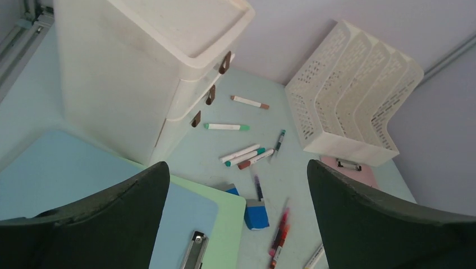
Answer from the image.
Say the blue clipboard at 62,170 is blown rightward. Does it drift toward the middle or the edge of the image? The middle.
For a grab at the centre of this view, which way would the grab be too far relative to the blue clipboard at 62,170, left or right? Right.
